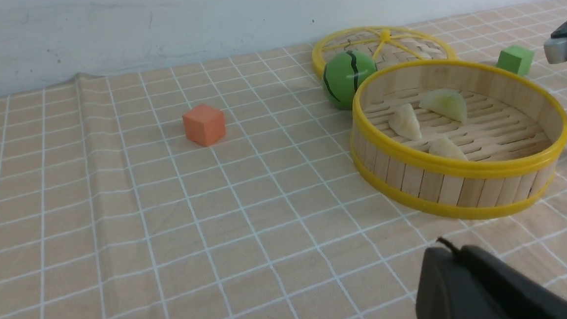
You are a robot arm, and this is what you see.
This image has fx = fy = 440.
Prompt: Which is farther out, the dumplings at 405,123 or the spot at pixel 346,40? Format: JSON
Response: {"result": "spot at pixel 346,40"}

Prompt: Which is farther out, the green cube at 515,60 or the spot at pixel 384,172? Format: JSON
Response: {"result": "green cube at 515,60"}

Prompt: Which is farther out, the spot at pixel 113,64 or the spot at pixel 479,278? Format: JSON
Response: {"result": "spot at pixel 113,64"}

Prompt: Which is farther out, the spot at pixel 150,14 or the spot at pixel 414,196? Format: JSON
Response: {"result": "spot at pixel 150,14"}

